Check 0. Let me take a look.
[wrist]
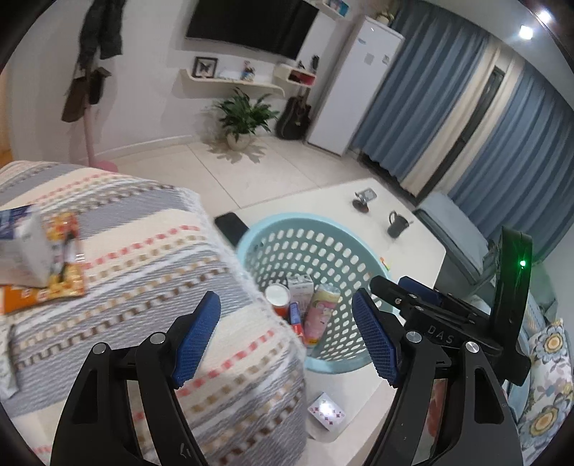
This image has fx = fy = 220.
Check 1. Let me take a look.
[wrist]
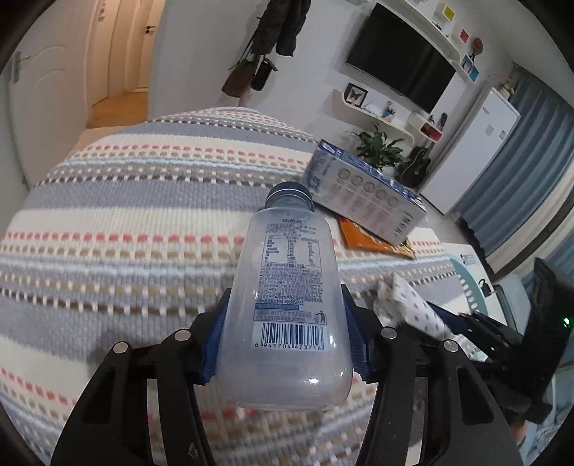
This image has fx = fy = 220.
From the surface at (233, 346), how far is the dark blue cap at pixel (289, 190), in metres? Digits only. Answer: 0.13
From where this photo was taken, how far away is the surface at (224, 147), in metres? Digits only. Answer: 0.24
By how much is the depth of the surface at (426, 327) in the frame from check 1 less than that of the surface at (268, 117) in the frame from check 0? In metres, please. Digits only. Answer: 1.43
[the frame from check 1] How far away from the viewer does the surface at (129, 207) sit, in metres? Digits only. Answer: 0.15
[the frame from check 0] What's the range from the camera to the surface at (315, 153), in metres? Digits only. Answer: 2.32
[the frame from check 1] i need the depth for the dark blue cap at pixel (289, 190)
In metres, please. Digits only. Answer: 0.17
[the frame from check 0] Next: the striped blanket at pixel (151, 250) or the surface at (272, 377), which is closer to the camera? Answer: surface at (272, 377)
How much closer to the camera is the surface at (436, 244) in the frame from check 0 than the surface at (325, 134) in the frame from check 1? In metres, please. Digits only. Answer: 0.69
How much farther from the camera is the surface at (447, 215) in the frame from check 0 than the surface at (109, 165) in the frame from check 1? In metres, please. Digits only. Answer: 1.22
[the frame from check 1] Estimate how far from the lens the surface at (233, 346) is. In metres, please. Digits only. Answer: 0.08
